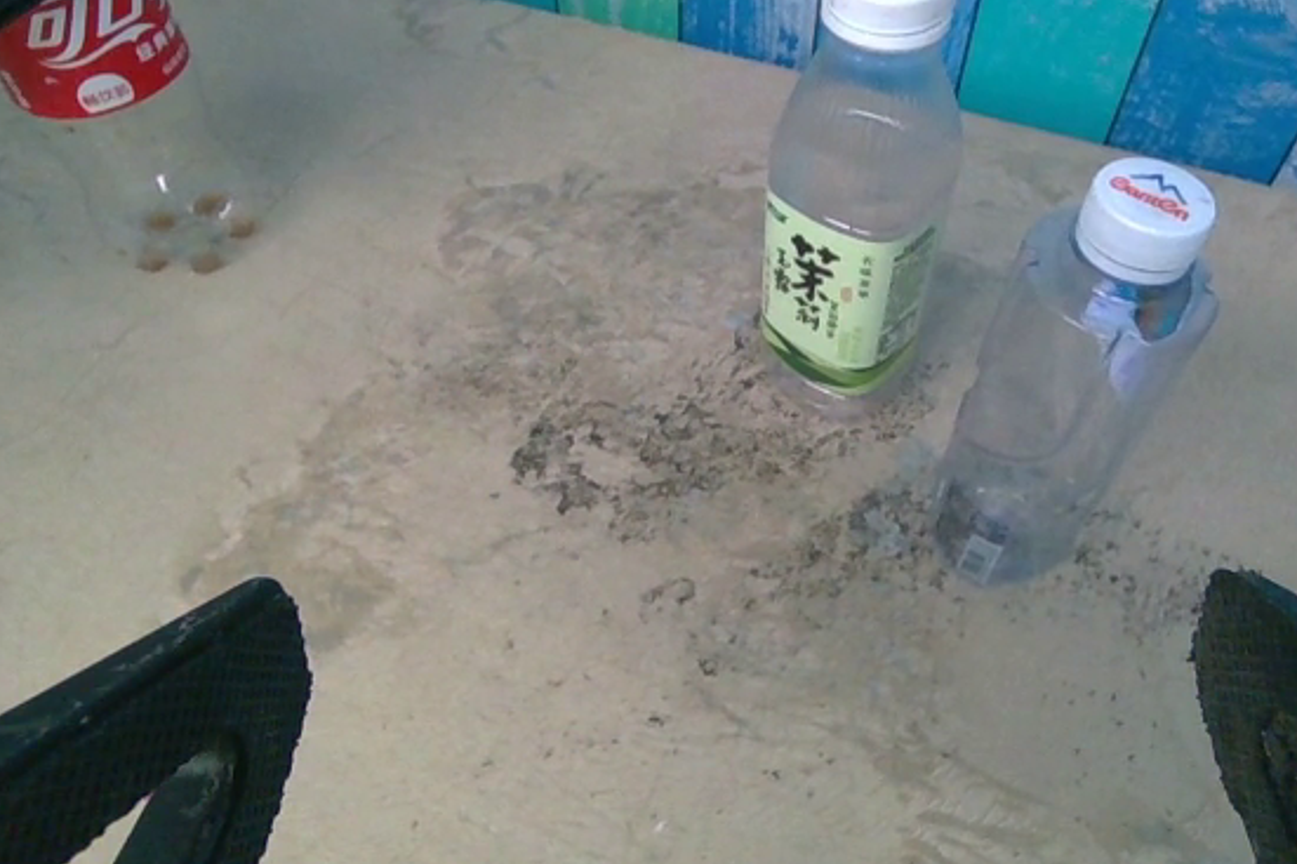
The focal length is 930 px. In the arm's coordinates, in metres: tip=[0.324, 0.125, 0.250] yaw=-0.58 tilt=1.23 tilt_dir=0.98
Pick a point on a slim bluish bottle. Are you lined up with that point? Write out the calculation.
Slim bluish bottle: at (1065, 389)
Going straight down, the gripper lands: below the image
Offset right in the image ≈ 0.096 m
Offset up in the image ≈ 0.124 m
Image right, in the arm's axes = (cos(yaw), sin(yaw)) = (cos(-0.58), sin(-0.58)) = (0.836, -0.548)
Image up, in the arm's axes = (-sin(yaw), cos(yaw)) = (0.548, 0.836)
Move = offset right × image right + offset up × image up = 0.096 × (0.836, -0.548) + 0.124 × (0.548, 0.836) = (0.148, 0.051) m
New position = tip + move = (0.324, 0.125) + (0.148, 0.051) = (0.472, 0.176) m
Distance to move = √(0.148² + 0.051²) = 0.157 m
Lined up (within 0.02 m)? 0.157 ≥ 0.02, so no
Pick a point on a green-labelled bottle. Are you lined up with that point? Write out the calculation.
Green-labelled bottle: at (857, 222)
Going straight down, the gripper lands: below the image
Offset right in the image ≈ 0.042 m
Offset up in the image ≈ 0.196 m
Image right, in the arm's axes = (cos(yaw), sin(yaw)) = (cos(-0.58), sin(-0.58)) = (0.836, -0.548)
Image up, in the arm's axes = (-sin(yaw), cos(yaw)) = (0.548, 0.836)
Move = offset right × image right + offset up × image up = 0.042 × (0.836, -0.548) + 0.196 × (0.548, 0.836) = (0.143, 0.141) m
New position = tip + move = (0.324, 0.125) + (0.143, 0.141) = (0.467, 0.266) m
Distance to move = √(0.143² + 0.141²) = 0.201 m
Lined up (within 0.02 m)? 0.201 ≥ 0.02, so no
